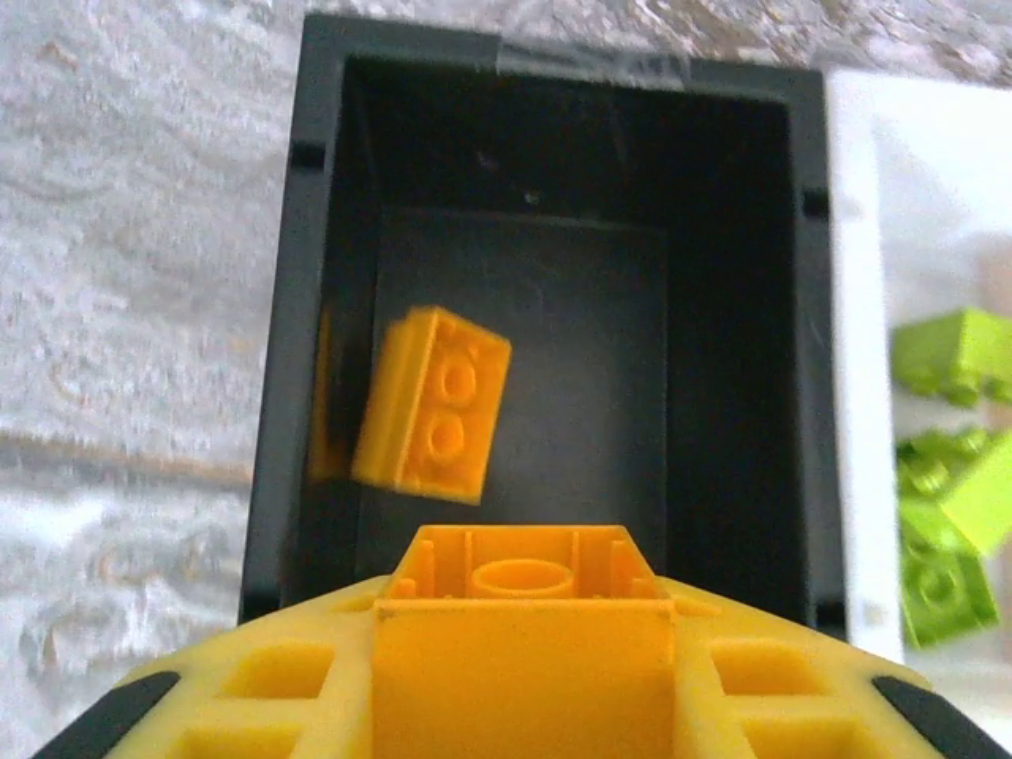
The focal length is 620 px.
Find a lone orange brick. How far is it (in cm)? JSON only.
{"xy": [429, 404], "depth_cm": 17.0}
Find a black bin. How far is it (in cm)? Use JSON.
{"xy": [301, 394], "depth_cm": 12.1}
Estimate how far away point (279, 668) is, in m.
0.07
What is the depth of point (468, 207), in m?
0.20
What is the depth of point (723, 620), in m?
0.07
